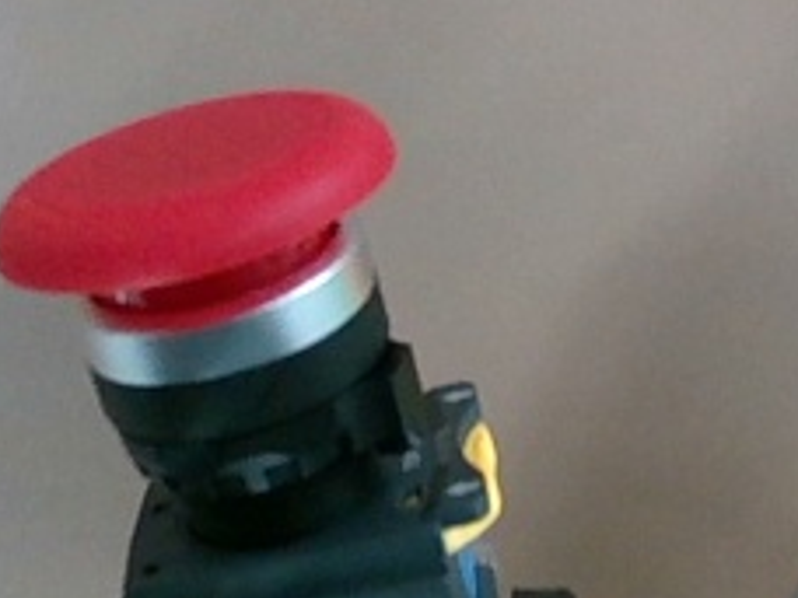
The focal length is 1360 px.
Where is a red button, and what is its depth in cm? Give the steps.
Location: (211, 187)
Edge pixels: (9, 205), (379, 183)
Size in the image = sqrt((379 - 9)^2 + (205 - 183)^2) = 371 px
Physical size ≈ 3.7 cm
Depth = focal length * physical size / size in the image = 1360 * 3.7 / 371 = 13.6 cm
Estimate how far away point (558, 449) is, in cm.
35.1
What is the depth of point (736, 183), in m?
0.329
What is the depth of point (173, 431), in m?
0.130
